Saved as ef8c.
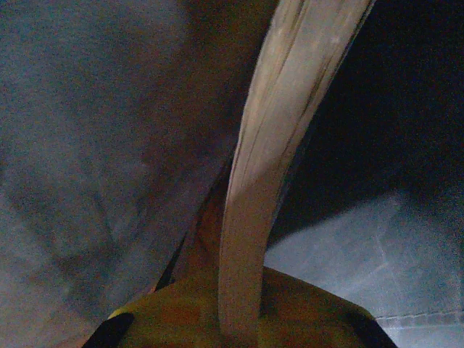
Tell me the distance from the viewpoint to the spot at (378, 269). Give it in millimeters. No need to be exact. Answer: 109 mm.
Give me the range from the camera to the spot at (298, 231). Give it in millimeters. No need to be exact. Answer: 153 mm.
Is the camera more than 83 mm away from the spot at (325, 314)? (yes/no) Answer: No.
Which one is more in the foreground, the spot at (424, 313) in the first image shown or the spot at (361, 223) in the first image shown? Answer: The spot at (424, 313) in the first image shown.
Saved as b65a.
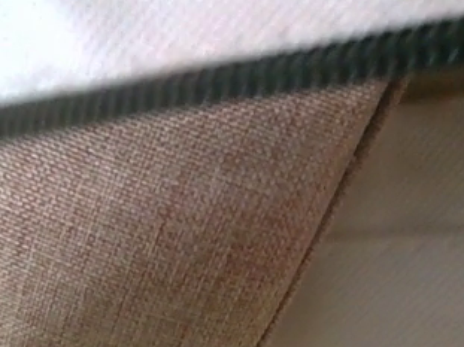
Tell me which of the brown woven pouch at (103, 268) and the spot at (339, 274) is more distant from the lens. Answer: The spot at (339, 274).
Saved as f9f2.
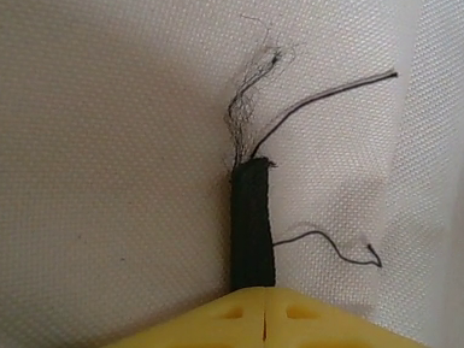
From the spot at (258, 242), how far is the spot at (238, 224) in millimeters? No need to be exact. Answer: 5 mm.
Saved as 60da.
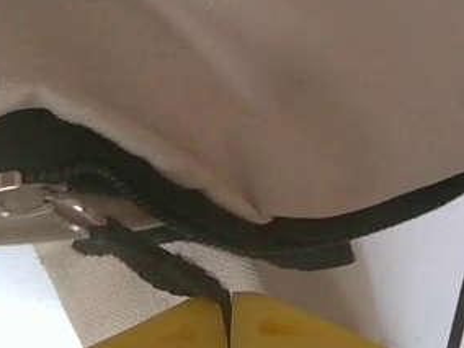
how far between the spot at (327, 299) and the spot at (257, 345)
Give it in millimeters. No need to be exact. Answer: 120 mm.
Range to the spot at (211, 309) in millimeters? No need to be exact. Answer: 87 mm.
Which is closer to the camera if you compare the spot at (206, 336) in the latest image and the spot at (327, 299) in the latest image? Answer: The spot at (206, 336) in the latest image.
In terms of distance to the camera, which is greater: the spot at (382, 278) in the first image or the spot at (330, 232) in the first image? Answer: The spot at (330, 232) in the first image.
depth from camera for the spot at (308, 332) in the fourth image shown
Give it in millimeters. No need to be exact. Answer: 80 mm.
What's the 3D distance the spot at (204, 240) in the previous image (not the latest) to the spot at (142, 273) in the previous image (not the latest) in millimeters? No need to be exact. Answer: 12 mm.
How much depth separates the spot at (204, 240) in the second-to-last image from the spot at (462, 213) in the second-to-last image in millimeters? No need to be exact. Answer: 41 mm.
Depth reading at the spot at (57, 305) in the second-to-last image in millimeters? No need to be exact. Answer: 72 mm.
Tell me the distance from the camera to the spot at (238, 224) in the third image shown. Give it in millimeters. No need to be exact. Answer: 86 mm.
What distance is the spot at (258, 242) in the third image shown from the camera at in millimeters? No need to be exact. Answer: 87 mm.
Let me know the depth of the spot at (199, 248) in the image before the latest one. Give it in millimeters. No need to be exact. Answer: 84 mm.
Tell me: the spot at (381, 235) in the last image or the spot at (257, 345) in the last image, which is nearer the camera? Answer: The spot at (257, 345) in the last image.
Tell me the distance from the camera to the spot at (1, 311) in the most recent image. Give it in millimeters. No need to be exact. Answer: 188 mm.
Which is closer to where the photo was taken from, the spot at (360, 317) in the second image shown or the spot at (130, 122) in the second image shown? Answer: The spot at (130, 122) in the second image shown.
